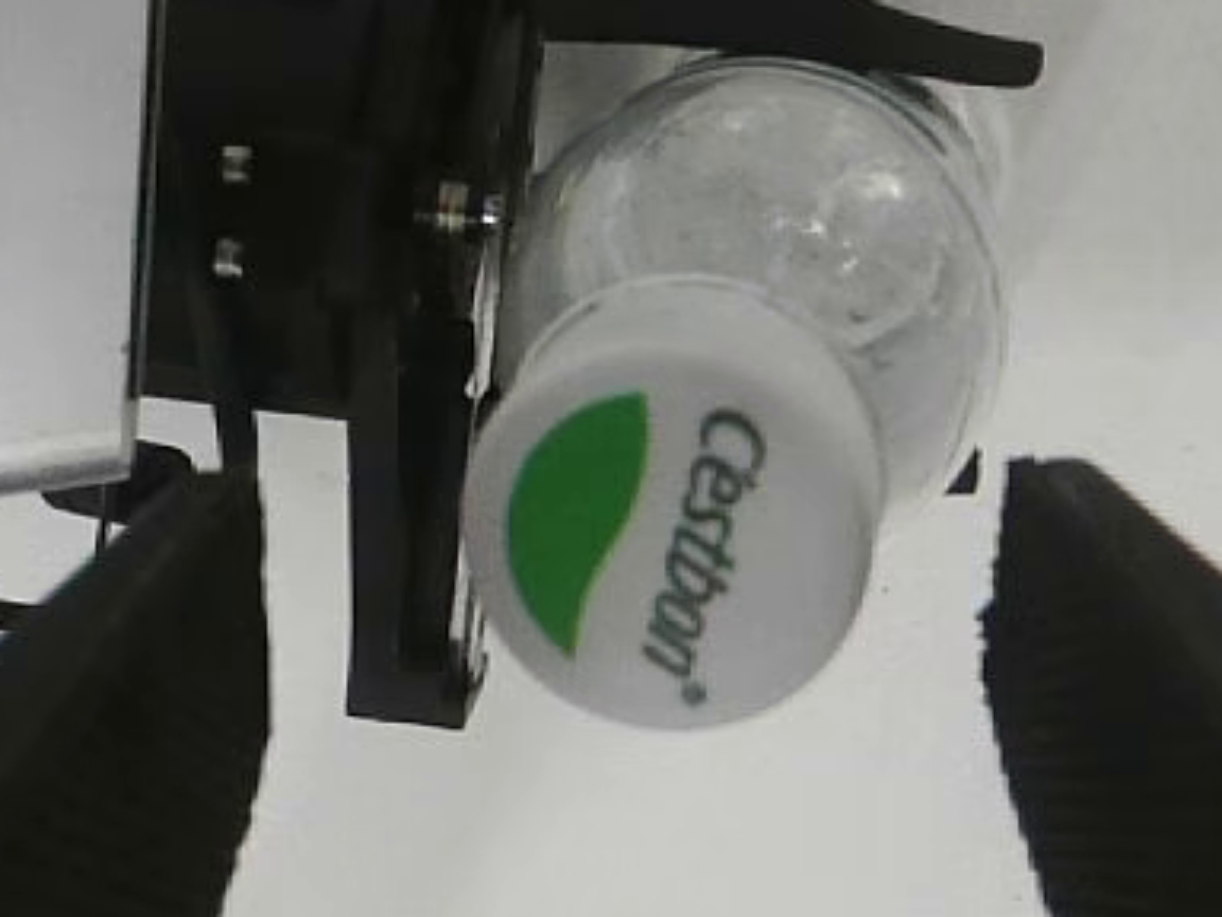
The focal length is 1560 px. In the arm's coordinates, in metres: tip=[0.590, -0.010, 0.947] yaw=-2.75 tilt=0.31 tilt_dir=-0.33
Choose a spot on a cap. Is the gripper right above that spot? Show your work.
Cap: pixel (673, 511)
Spot straight below the gripper: (631, 584)
Gap right in the picture ≈ 0.005 m
Gap up in the picture ≈ 0.009 m
Picture right, in the arm's axes = (cos(yaw), sin(yaw)) = (cos(-2.75), sin(-2.75)) = (-0.924, -0.382)
Picture up, in the arm's axes = (-sin(yaw), cos(yaw)) = (0.382, -0.924)
Move = gap right × picture right + gap up × picture up = 0.005 × (-0.924, -0.382) + 0.009 × (0.382, -0.924) = (-0.001, -0.010) m
Target = tip + move = (0.590, -0.010) + (-0.001, -0.010) = (0.589, -0.020) m
Distance to move = √((-0.001)² + (-0.010)²) = 0.010 m
Lined up (within 0.02 m)? 0.010 < 0.02, so yes
